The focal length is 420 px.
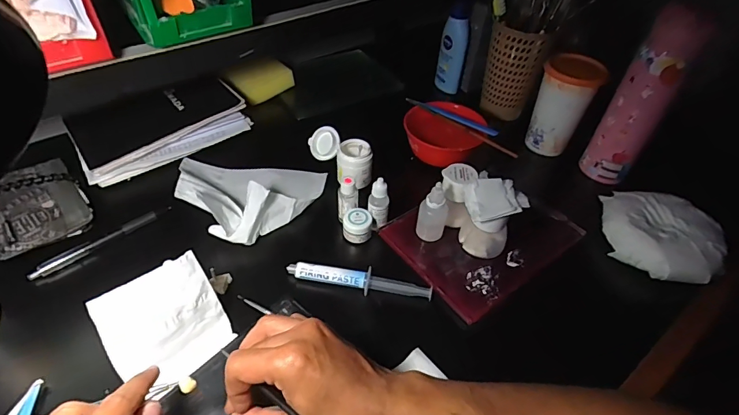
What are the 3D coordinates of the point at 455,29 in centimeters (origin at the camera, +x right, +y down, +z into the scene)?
(13.2, -27.2, 64.7)

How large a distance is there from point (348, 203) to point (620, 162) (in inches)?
14.04

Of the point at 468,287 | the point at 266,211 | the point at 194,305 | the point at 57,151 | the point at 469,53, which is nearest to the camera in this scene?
the point at 194,305

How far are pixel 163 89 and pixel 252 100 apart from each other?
0.126 metres

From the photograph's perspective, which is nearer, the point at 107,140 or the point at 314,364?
the point at 314,364

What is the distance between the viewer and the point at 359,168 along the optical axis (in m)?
0.523

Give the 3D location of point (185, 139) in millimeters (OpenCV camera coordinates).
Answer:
(-244, -91, 563)

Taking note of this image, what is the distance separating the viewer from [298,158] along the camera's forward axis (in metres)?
0.626

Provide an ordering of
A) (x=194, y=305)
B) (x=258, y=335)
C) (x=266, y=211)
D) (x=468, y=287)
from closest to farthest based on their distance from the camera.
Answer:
(x=258, y=335), (x=194, y=305), (x=468, y=287), (x=266, y=211)

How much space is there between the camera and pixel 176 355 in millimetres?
370

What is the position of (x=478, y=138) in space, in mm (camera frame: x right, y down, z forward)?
(139, -88, 539)

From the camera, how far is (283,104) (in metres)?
0.670

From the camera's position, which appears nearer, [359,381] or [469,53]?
[359,381]

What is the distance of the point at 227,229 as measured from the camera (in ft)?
1.477

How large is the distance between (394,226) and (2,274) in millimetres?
405

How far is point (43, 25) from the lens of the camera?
33.6 cm

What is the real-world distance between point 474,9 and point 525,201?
1.189ft

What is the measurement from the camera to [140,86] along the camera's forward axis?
0.621m

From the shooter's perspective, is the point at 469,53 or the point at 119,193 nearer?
the point at 119,193

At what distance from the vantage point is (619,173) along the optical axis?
0.554m

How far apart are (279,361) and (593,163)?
1.600 feet

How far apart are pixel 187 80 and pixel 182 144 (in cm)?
12.9

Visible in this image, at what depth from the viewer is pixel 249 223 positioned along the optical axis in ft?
1.507
